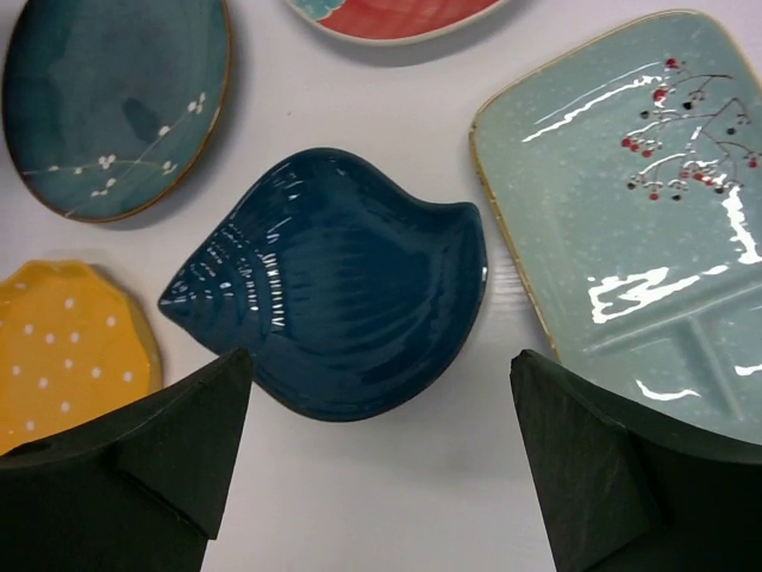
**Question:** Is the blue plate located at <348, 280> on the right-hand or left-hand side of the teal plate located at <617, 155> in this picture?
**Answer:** left

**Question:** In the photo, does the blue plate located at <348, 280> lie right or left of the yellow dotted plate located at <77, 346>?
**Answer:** right

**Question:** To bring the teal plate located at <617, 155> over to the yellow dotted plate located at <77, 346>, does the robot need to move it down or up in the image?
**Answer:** down

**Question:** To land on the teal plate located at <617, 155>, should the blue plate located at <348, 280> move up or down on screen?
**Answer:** up

